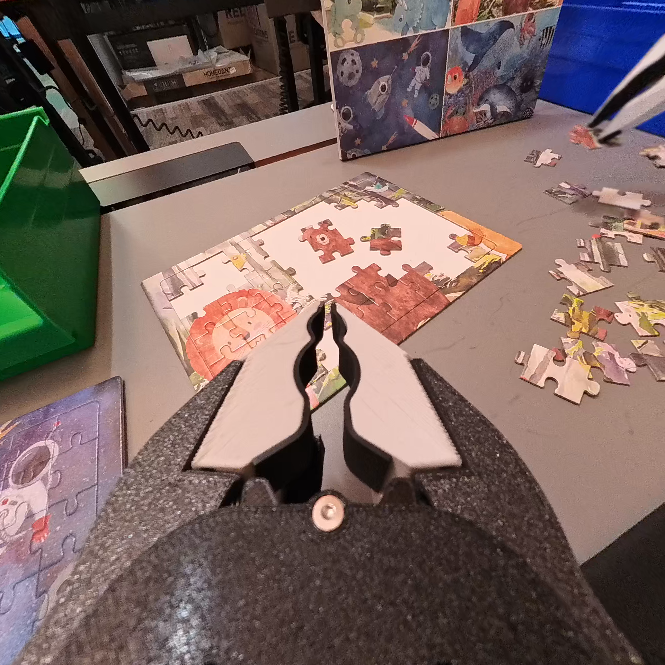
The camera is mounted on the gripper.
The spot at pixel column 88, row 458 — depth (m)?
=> Approx. 0.177 metres
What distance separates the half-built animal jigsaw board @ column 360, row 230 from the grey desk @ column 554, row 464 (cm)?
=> Approx. 24.8 centimetres
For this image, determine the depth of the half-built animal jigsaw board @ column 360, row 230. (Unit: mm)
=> Approx. 296 millimetres
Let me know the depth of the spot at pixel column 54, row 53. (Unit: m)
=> Approx. 1.190 metres
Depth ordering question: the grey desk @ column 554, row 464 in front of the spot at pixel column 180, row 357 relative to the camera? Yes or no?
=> Yes
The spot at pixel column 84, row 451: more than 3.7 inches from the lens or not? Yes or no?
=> Yes
